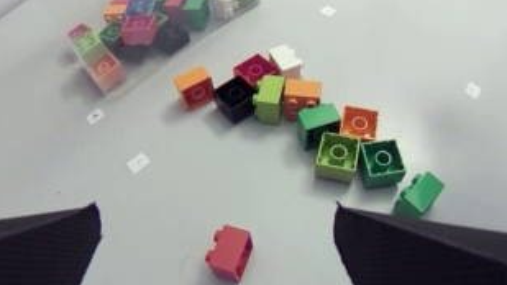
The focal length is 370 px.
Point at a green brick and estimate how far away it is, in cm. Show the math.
Pixel: (320, 117)
Edge pixels: (297, 132), (339, 119)
Apparent size = sqrt((339 - 297)^2 + (132 - 119)^2) = 44 px
Physical size: about 3.6 cm
Depth = focal length * physical size / apparent size = 370 * 3.6 / 44 = 30.3 cm
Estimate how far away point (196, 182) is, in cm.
31.1
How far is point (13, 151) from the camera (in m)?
0.370
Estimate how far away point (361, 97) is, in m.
0.335
